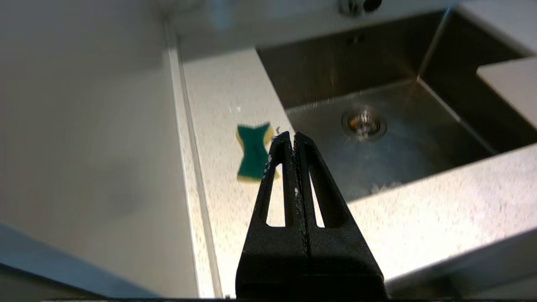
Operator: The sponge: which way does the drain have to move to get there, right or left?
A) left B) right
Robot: A
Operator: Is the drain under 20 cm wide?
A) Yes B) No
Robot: A
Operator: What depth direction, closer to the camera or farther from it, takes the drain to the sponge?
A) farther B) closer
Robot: B
